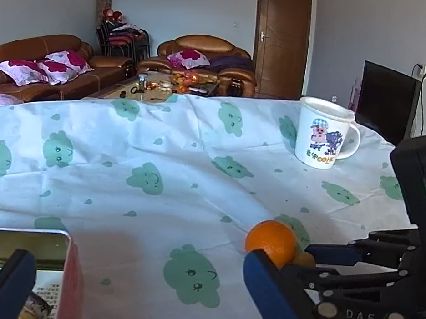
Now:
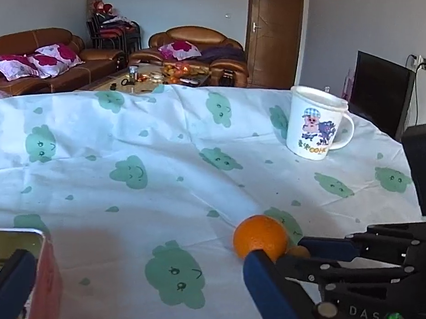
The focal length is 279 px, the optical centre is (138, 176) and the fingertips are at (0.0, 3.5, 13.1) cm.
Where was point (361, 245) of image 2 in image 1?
[362, 250]
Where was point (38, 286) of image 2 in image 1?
[65, 284]
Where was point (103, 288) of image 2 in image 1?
[123, 288]
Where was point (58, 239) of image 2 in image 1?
[78, 241]
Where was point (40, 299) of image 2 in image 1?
[67, 298]
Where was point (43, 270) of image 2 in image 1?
[69, 269]
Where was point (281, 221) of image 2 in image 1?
[291, 227]
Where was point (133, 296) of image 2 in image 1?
[152, 295]
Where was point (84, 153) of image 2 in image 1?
[101, 159]
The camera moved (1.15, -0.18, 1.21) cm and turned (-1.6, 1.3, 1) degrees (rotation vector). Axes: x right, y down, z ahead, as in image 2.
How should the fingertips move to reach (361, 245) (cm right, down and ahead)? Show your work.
In image 1: (362, 250)
Lens distortion: too large to triangulate
Depth by eye ~ 16.0 cm
Right of the camera ~ 17.3 cm
Down from the camera ~ 5.3 cm
From the fingertips = (right, down, depth) - fingertips = (17.3, 5.3, 16.0) - (0.0, 3.5, 13.1) = (17.3, 1.8, 2.9) cm
Between the fingers? no
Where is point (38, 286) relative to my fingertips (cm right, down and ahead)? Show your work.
In image 1: (65, 284)
Lens distortion: too large to triangulate
Depth by eye ~ 14.4 cm
Right of the camera ~ -5.8 cm
Down from the camera ~ 6.3 cm
From the fingertips = (right, down, depth) - fingertips = (-5.8, 6.3, 14.4) - (0.0, 3.5, 13.1) = (-5.8, 2.8, 1.3) cm
Between the fingers? no
